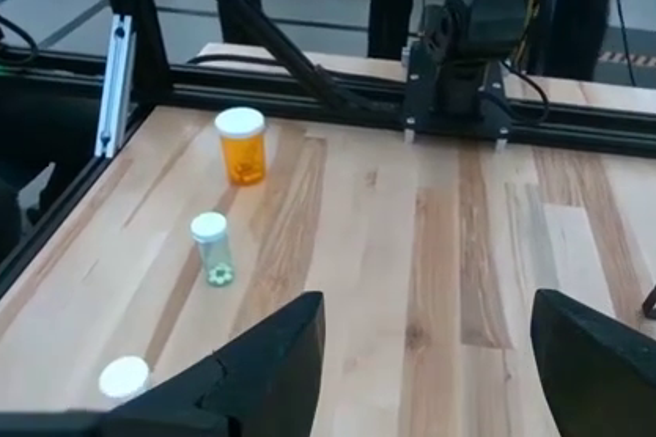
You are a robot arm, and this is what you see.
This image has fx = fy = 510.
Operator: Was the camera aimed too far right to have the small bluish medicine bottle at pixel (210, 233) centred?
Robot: Yes.
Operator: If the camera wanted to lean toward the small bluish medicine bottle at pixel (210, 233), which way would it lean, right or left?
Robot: Left.
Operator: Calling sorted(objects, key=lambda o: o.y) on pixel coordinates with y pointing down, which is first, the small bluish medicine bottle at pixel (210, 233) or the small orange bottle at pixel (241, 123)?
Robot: The small orange bottle.
